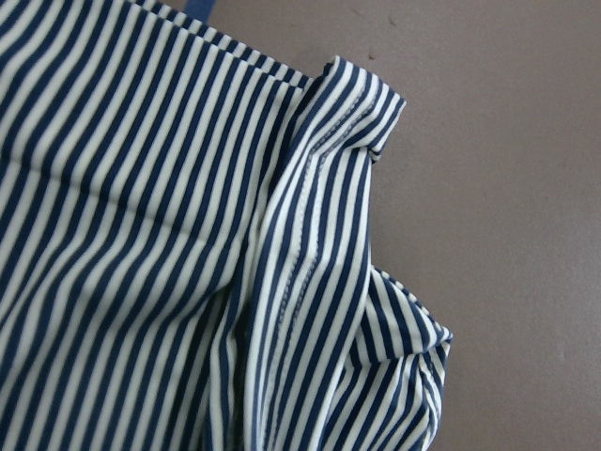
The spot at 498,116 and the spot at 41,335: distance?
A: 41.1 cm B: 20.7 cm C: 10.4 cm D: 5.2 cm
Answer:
B: 20.7 cm
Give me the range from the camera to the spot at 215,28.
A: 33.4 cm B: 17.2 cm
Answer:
B: 17.2 cm
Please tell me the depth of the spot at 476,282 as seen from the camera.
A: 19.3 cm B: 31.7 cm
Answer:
A: 19.3 cm
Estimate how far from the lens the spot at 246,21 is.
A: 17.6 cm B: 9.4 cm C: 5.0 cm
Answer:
A: 17.6 cm
